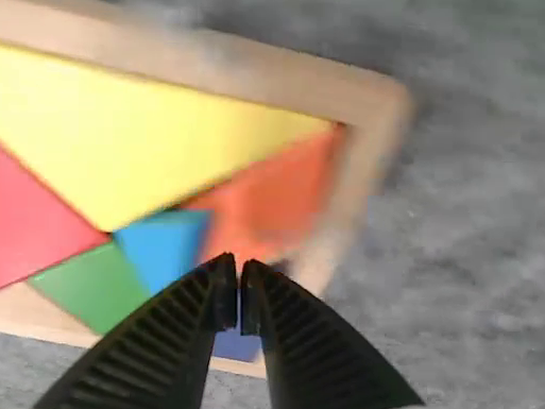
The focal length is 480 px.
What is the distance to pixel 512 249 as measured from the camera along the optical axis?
0.143 meters

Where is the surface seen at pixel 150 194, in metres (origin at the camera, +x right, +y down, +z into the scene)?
(-0.034, -0.003, 0.133)

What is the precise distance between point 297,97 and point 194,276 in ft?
0.167

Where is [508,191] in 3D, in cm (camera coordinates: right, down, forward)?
(6.4, -0.3, 13.0)

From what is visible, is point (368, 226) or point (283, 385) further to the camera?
point (368, 226)

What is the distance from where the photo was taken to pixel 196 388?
9.6 cm

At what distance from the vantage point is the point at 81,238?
14.4 centimetres

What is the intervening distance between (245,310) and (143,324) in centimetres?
2.8

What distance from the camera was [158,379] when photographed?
8.7 centimetres

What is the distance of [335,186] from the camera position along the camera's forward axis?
0.427ft

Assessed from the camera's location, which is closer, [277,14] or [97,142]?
[277,14]

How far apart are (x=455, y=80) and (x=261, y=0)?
4.8 centimetres

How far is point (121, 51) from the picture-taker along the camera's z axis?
0.109 meters

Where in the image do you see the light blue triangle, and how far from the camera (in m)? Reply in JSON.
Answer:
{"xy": [162, 243], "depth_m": 0.145}

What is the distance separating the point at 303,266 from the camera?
15.0cm

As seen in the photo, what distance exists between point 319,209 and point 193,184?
0.036m

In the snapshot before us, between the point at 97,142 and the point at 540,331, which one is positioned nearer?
the point at 97,142

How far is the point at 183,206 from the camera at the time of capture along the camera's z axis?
137 mm
